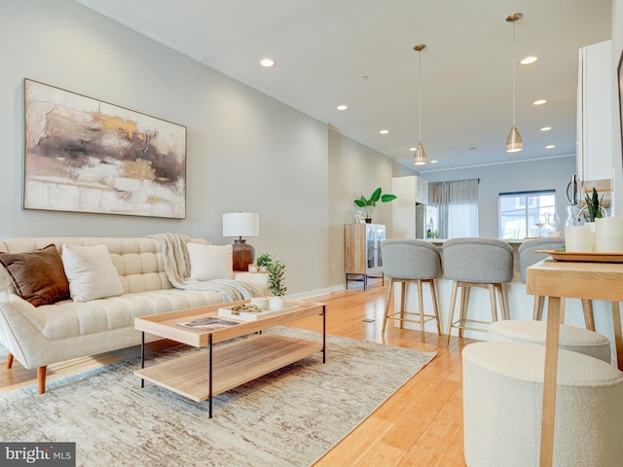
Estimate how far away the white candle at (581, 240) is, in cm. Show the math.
Opposite edges: (564, 238), (594, 238)
Actual span ≈ 11.1 cm
Span in pixels = 594 - 564 = 30 px
Focal length ≈ 350 px
Depth = focal length · actual span / span in pixels = 350 · 11.1 / 30 = 129.5 cm
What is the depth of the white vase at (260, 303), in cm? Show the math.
Opposite edges: (250, 303), (269, 303)
Actual span ≈ 13.0 cm
Span in pixels = 269 - 250 = 19 px
Depth = focal length · actual span / span in pixels = 350 · 13.0 / 19 = 239.5 cm
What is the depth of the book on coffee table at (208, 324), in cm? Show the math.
Opposite edges: (179, 326), (236, 321)
Actual span ≈ 33.0 cm
Span in pixels = √((236 - 179)² + (326 - 321)²) = 57 px
Depth = focal length · actual span / span in pixels = 350 · 33.0 / 57 = 202.6 cm
